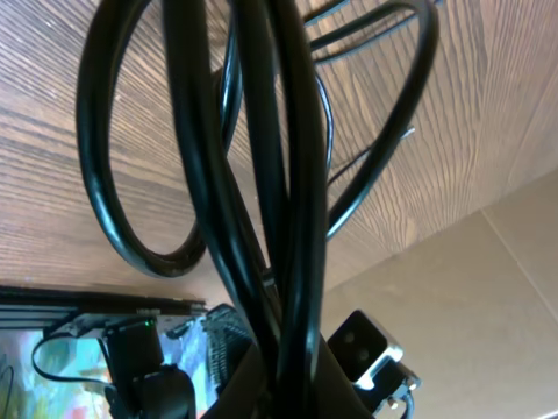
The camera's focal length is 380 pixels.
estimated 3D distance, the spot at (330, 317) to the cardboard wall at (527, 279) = 0.452 metres.
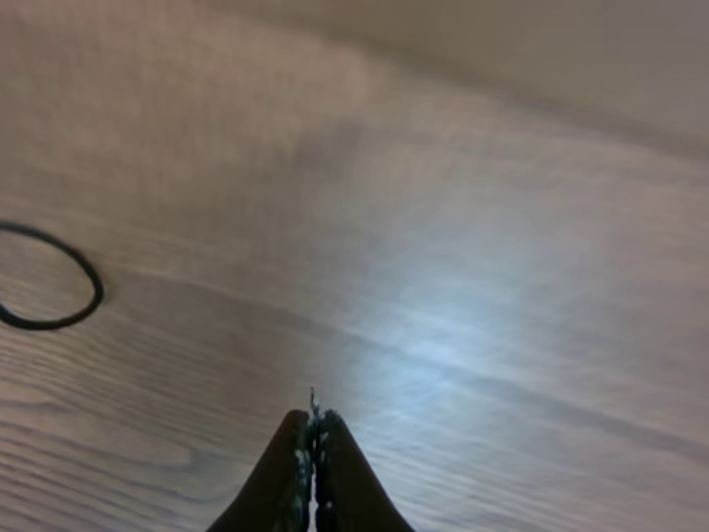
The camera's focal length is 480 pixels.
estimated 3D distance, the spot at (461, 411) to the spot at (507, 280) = 0.078 metres.
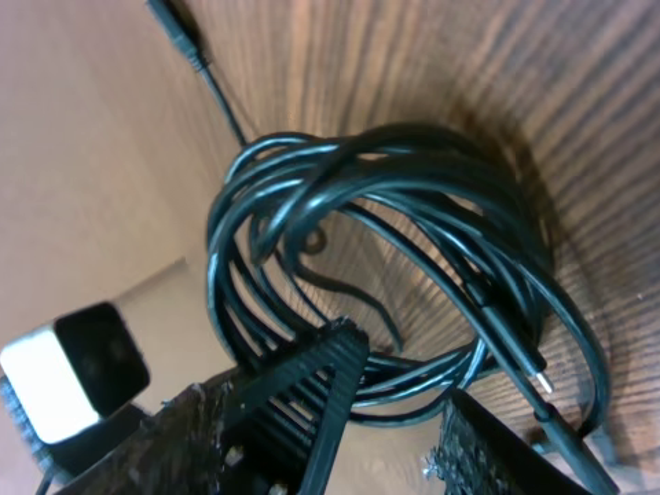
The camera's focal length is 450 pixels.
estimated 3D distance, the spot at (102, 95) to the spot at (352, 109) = 0.519 metres.
